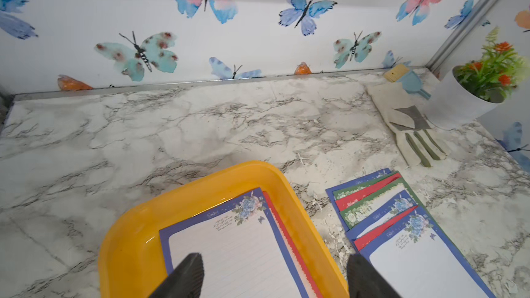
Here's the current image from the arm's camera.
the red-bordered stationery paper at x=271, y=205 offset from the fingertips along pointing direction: 210mm.
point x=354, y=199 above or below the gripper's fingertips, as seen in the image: Above.
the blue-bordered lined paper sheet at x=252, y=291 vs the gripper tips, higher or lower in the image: Lower.
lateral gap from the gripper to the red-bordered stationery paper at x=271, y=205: 3mm left.
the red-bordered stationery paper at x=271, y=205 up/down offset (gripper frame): 160mm down.
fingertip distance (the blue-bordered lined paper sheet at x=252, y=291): 248mm.
